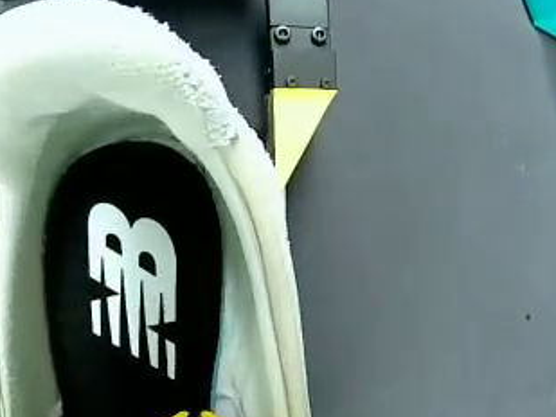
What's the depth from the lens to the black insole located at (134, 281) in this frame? Roughly 3.9 in.
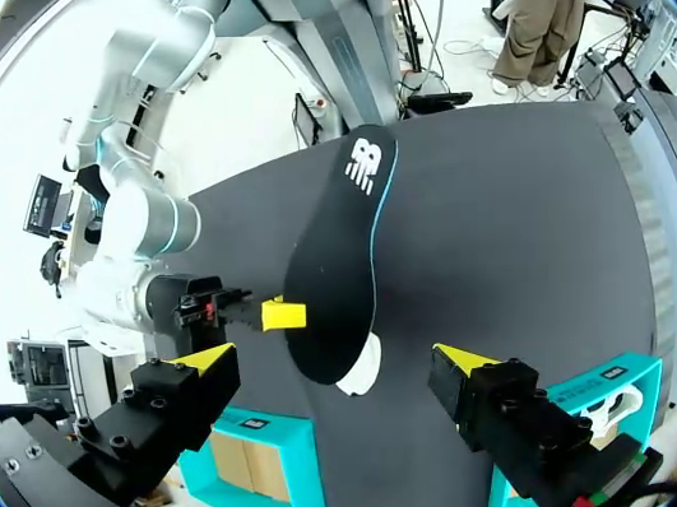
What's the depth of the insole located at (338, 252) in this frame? Roughly 9.5 in.
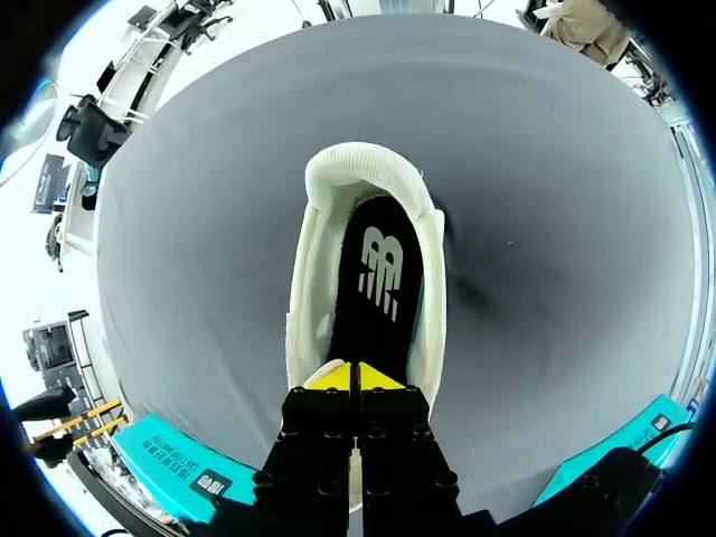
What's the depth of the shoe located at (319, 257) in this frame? Roughly 4.9 in.
